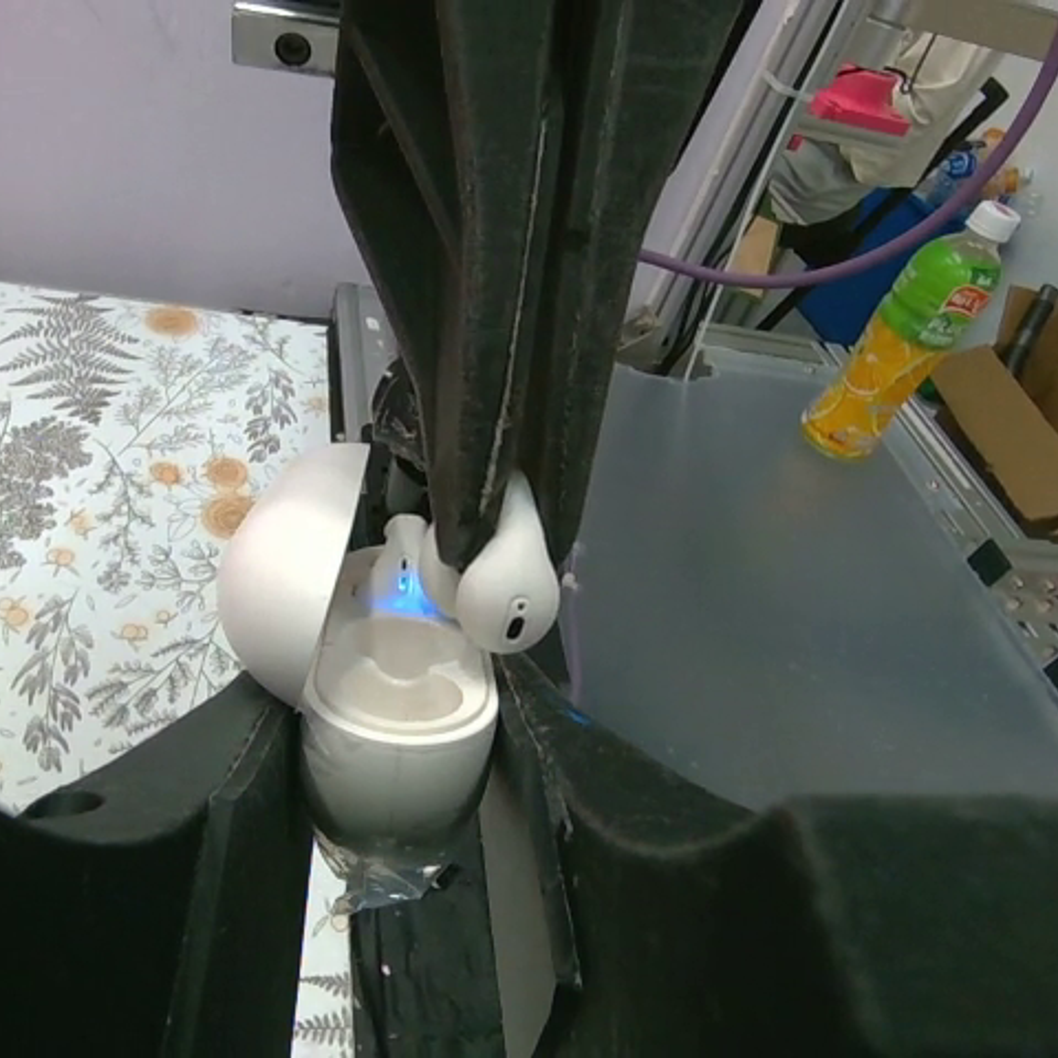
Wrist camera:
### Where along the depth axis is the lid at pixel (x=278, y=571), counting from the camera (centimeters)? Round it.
Estimated at 10 centimeters.

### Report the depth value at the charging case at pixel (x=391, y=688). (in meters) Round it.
Roughly 0.10 meters from the viewpoint.

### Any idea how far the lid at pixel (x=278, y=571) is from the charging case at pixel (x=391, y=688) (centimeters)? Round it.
It comes to 2 centimeters.

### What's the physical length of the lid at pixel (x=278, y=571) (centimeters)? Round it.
around 3 centimeters

